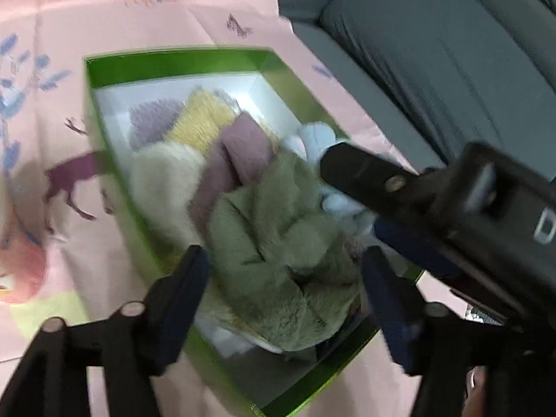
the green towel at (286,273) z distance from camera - 149 mm
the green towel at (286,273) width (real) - 71 mm
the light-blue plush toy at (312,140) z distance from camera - 211 mm
